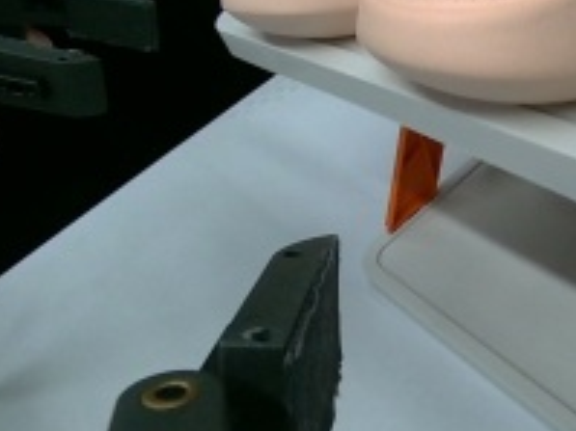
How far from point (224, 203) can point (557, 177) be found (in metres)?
0.410

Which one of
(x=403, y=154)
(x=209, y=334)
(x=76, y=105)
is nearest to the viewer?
(x=76, y=105)

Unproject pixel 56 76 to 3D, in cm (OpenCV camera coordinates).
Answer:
(-8.2, -5.0, 25.0)

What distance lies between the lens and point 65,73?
0.819 feet

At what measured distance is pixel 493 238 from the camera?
1.124 feet

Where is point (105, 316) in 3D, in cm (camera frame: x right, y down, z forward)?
(-12.8, 7.4, 48.5)

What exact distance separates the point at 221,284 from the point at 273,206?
0.244 ft

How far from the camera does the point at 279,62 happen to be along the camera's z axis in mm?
234

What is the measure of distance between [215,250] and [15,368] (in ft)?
0.537

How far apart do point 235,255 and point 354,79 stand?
11.40 inches

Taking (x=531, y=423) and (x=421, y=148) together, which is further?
(x=421, y=148)

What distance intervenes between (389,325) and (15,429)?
259 millimetres

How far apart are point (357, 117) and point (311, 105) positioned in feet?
0.211

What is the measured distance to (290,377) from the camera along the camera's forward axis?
0.234 feet

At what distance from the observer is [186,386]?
0.071 meters

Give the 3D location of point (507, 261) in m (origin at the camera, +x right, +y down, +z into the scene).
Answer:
(0.119, 0.025, 0.325)

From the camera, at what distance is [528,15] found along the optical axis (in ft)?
0.390

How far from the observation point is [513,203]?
0.352 metres

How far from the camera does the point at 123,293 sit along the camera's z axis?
19.55 inches

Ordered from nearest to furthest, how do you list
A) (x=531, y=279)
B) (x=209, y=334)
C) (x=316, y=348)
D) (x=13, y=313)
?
(x=316, y=348)
(x=531, y=279)
(x=209, y=334)
(x=13, y=313)

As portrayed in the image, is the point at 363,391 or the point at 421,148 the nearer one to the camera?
the point at 363,391

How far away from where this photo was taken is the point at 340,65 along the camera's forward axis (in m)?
0.195

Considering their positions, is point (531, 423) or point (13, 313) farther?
point (13, 313)
